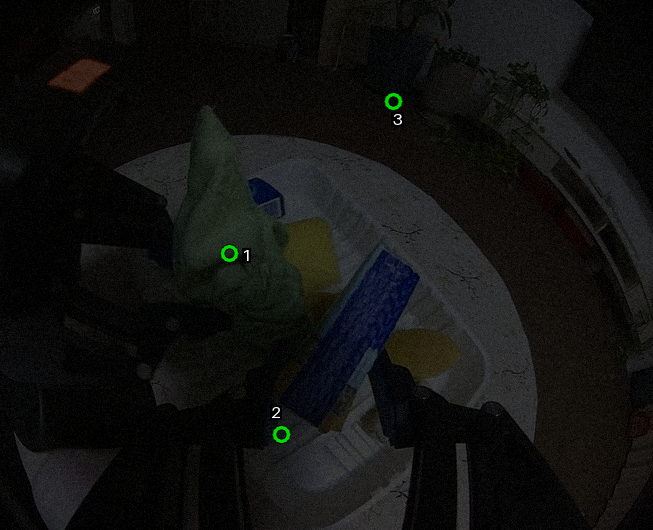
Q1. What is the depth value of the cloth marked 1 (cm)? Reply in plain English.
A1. The depth at the cloth marked 1 is 9.5 cm.

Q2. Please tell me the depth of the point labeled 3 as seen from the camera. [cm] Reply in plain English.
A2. The depth at the point labeled 3 is 133.9 cm.

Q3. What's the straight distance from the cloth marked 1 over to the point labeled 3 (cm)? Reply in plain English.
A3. A straight line from the cloth marked 1 to the point labeled 3 would be 181.9 cm long.

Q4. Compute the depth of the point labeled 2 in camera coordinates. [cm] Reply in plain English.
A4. The picture puts the point labeled 2 at a depth of 15.4 cm.

